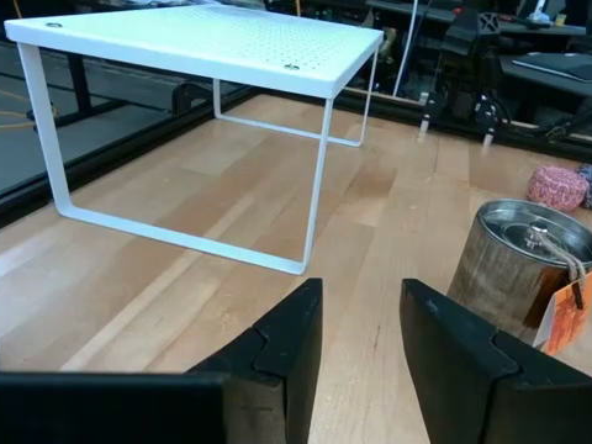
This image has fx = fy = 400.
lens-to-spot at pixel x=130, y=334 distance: 10.4 inches
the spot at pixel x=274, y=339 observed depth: 2.8 inches
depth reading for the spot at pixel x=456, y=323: 3.0 inches
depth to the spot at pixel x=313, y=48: 13.2 inches
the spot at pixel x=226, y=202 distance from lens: 16.3 inches
